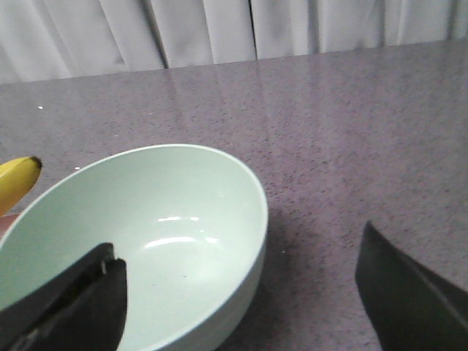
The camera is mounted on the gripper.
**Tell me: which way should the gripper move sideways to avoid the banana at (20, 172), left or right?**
right

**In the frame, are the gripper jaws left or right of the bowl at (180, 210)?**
right

